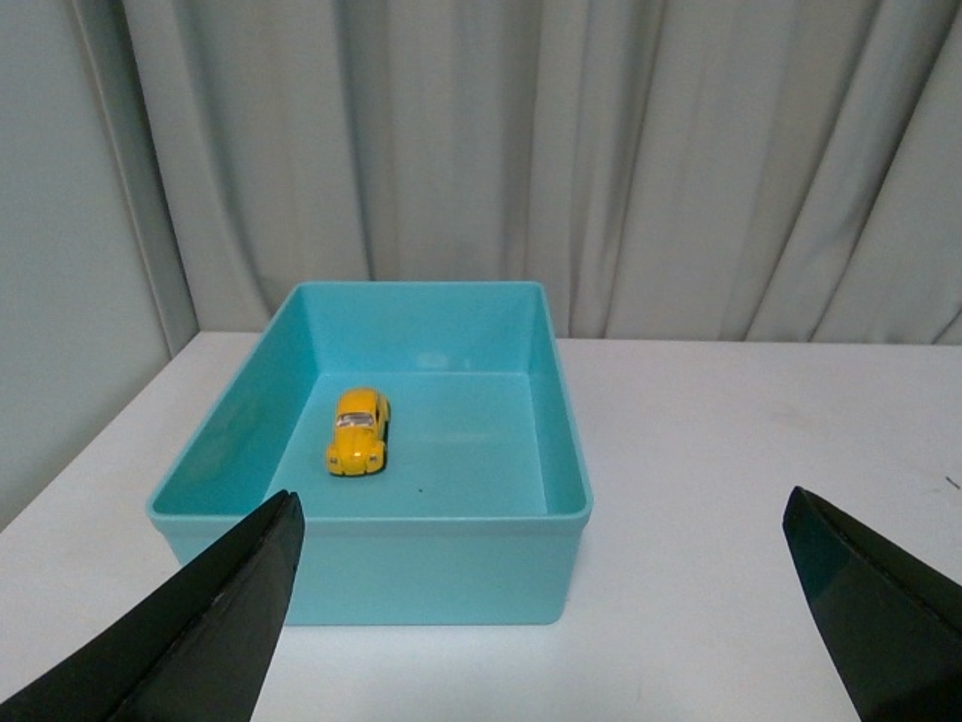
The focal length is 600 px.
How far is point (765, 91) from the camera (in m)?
0.527
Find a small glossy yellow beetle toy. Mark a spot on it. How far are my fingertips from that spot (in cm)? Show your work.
Where the fingertips would meet: pixel (533, 496), depth: about 10.2 cm
Small glossy yellow beetle toy: pixel (358, 430), depth: about 47.5 cm
Ahead = object depth - fingertip depth = 47.5 - 10.2 = 37.3 cm
Right of the fingertips: about -10.5 cm
Down from the fingertips: about 2.7 cm
Distance = sqrt(ahead^2 + right^2 + down^2) = sqrt(37.3^2 + (-10.5)^2 + 2.7^2) = 38.8 cm
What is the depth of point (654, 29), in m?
0.510
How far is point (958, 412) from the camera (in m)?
0.569
